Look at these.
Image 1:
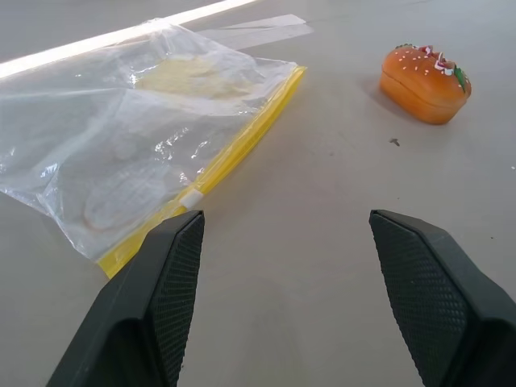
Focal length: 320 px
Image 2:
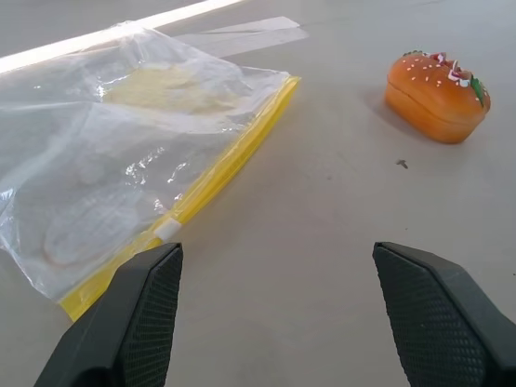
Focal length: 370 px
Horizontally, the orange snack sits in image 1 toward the right.
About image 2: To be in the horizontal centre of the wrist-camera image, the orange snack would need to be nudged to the left.
